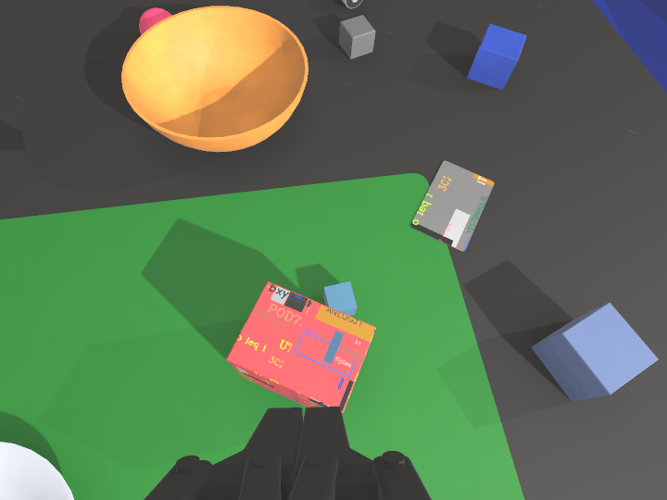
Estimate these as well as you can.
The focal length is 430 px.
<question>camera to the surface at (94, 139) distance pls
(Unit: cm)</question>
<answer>41.9 cm.</answer>
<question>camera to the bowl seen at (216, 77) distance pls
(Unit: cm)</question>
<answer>45.0 cm.</answer>
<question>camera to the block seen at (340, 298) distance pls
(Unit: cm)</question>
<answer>33.9 cm.</answer>
